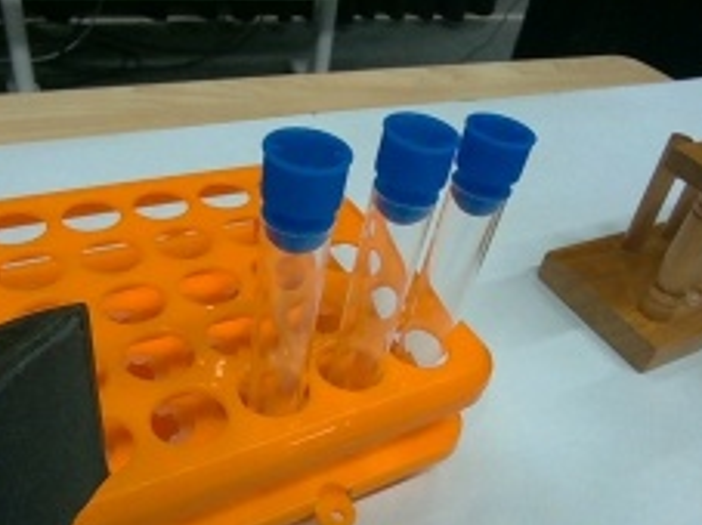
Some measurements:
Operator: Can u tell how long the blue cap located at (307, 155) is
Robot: 22 mm.
